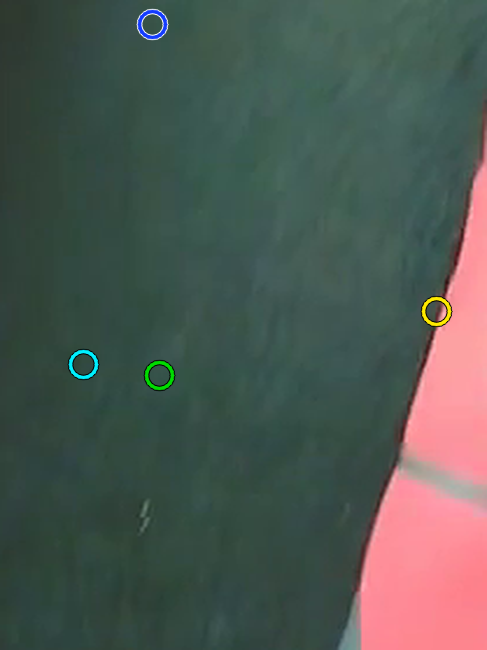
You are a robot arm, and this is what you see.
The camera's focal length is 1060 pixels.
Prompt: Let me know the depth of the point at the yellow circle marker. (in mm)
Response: roughly 181 millimetres

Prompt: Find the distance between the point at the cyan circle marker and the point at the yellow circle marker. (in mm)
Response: roughly 64 millimetres

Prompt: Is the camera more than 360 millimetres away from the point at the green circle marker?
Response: no

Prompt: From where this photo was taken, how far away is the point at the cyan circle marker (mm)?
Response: roughly 194 millimetres

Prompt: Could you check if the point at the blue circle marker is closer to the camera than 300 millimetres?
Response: yes

